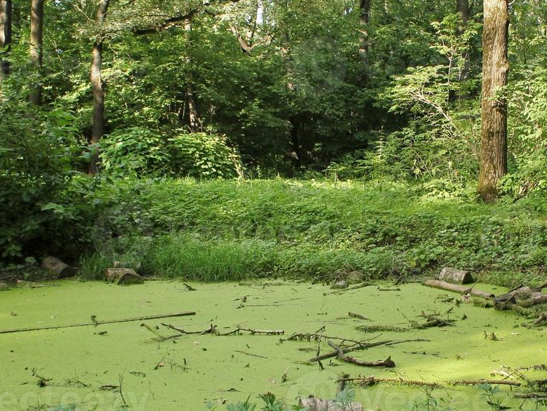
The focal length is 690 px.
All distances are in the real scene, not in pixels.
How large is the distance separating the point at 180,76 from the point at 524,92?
28.2ft

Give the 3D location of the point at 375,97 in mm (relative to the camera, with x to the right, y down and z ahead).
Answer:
(2487, -2599, 16665)

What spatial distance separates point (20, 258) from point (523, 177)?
5.54 meters

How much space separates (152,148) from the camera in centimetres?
1345

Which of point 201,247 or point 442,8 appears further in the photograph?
point 442,8

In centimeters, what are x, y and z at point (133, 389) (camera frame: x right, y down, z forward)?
(-65, 86, 328)

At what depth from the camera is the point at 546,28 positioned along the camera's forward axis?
20.0 metres

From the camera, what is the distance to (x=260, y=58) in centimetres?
1689

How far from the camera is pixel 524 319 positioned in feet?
14.2

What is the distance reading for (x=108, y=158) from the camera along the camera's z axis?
13.0 meters

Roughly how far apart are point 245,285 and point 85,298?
4.27ft

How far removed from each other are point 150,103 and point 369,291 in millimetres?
10466

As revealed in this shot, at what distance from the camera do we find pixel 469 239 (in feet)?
22.1

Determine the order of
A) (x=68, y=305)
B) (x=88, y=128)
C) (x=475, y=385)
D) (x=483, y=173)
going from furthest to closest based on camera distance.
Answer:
(x=88, y=128) > (x=483, y=173) > (x=68, y=305) > (x=475, y=385)

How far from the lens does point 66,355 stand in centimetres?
393

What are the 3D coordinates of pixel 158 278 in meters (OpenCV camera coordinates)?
(-1.03, 0.68, 6.46)

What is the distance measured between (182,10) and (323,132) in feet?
17.0

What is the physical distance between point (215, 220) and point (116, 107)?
7.66 m

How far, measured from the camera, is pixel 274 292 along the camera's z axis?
222 inches

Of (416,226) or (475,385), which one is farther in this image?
(416,226)

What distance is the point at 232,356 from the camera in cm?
378

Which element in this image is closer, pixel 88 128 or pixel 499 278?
pixel 499 278

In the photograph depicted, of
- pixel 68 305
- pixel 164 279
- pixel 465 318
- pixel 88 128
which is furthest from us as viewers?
pixel 88 128
